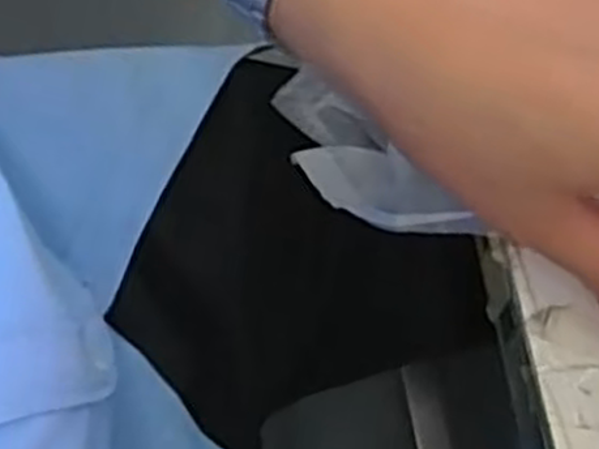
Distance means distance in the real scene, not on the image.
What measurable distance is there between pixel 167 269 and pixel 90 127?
73 millimetres

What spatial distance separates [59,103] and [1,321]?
176 millimetres

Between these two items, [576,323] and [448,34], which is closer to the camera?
[448,34]

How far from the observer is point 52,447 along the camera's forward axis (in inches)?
11.48

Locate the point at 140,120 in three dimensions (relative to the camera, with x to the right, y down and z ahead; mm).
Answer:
(-73, -48, 444)

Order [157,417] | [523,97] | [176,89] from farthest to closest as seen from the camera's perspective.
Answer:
[176,89], [157,417], [523,97]

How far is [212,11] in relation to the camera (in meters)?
0.520

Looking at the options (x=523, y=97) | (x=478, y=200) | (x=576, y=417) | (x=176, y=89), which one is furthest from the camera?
(x=176, y=89)

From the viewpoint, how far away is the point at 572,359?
323mm

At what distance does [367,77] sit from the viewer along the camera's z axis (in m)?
0.273

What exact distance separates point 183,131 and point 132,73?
4.8cm

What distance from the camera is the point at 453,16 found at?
25.7cm

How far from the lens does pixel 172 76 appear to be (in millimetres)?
471

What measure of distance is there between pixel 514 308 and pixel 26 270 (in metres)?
0.162

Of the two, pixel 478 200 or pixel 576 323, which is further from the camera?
pixel 576 323

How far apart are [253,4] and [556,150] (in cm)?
10.2

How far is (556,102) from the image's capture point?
0.251 meters

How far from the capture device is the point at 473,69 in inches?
10.01

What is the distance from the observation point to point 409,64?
0.868 ft

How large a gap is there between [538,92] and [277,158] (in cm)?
21.8

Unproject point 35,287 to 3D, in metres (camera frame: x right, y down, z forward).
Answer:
(-0.079, 0.019, 0.296)

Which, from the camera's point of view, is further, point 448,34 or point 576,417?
point 576,417

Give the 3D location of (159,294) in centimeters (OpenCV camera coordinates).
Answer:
(-5.9, 3.0, 41.6)
